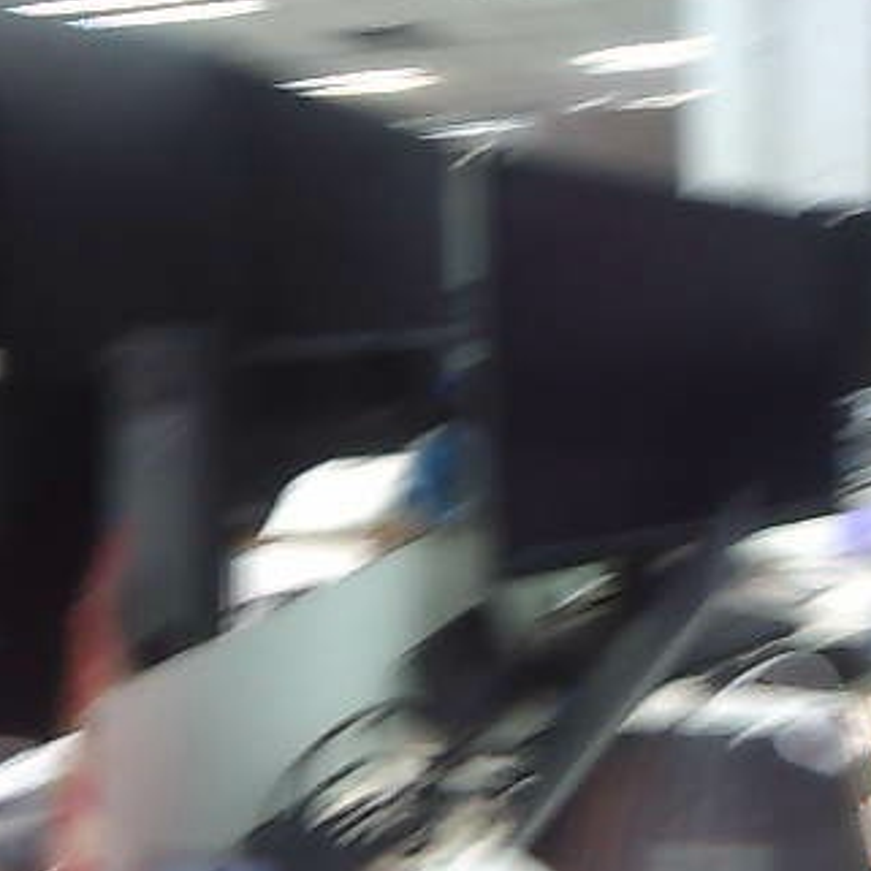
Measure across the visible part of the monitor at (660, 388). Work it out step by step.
Actual span: about 34.7 cm
Edges: (660, 191), (660, 549)
Apparent span = 549 - 191 = 358 px
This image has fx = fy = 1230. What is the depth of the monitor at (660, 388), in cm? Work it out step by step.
Depth = focal length * actual span / apparent span = 1230 * 34.7 / 358 = 119.2 cm
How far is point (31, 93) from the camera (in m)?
0.787
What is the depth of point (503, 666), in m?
1.085
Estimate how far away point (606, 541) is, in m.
1.131
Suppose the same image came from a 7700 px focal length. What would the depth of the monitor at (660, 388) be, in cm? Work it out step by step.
Depth = focal length * actual span / apparent span = 7700 * 34.7 / 358 = 746.3 cm
